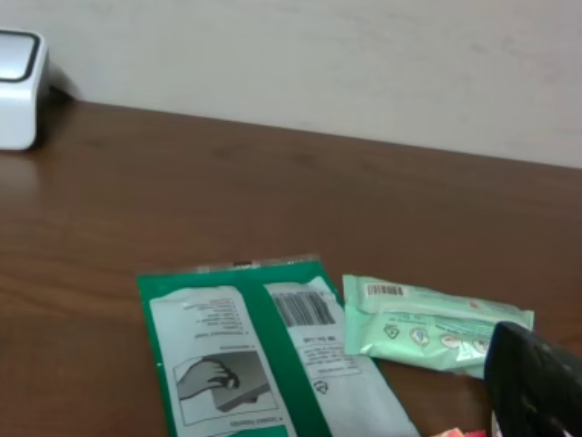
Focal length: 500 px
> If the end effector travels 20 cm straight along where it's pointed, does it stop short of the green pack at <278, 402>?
No
